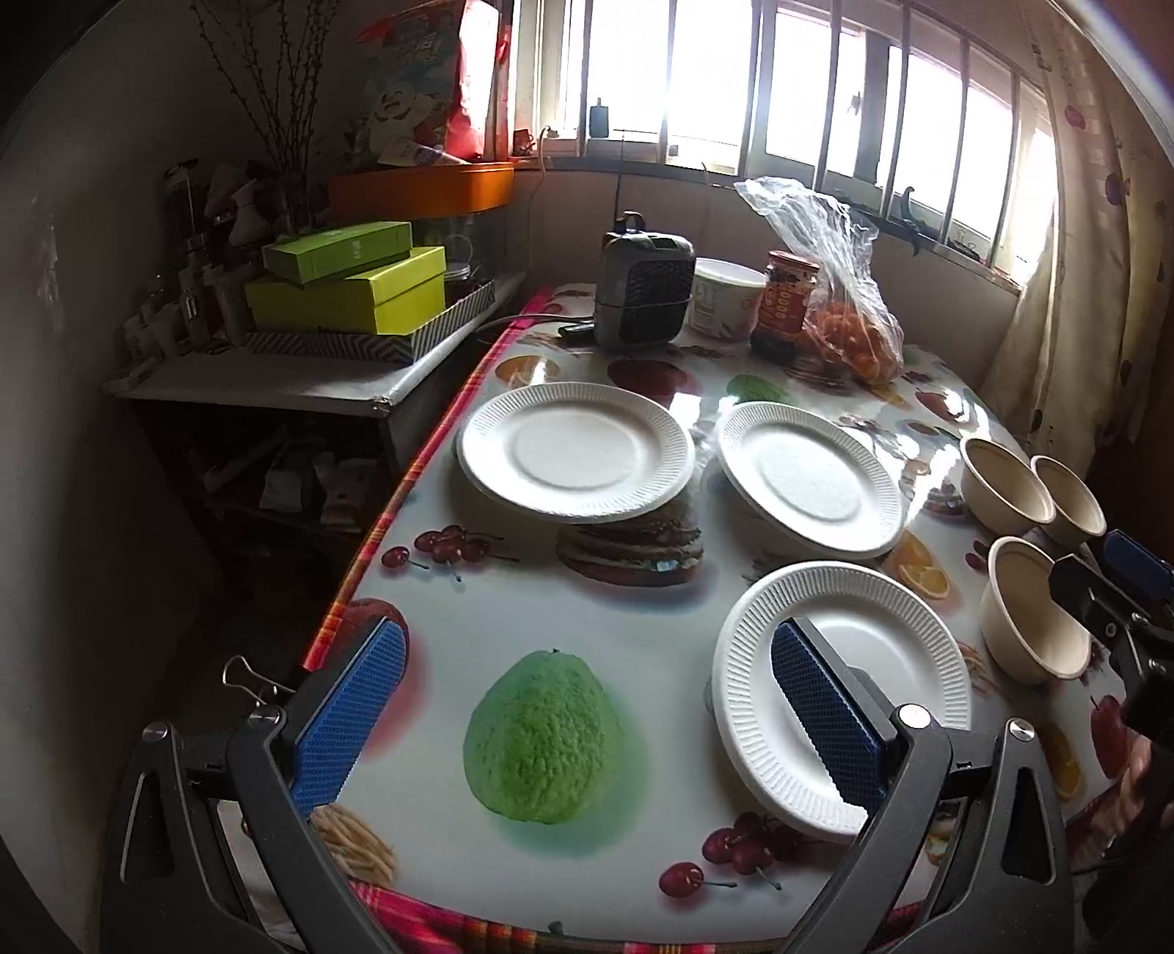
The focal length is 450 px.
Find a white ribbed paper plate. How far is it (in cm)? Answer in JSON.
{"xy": [569, 452], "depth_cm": 34.3}
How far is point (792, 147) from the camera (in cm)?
58.3
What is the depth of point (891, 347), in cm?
48.2
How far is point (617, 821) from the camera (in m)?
0.16
